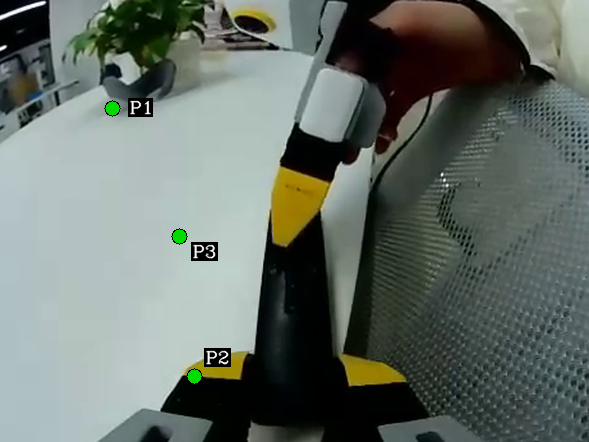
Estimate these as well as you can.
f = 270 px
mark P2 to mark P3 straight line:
124 mm
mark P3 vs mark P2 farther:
mark P3
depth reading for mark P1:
485 mm
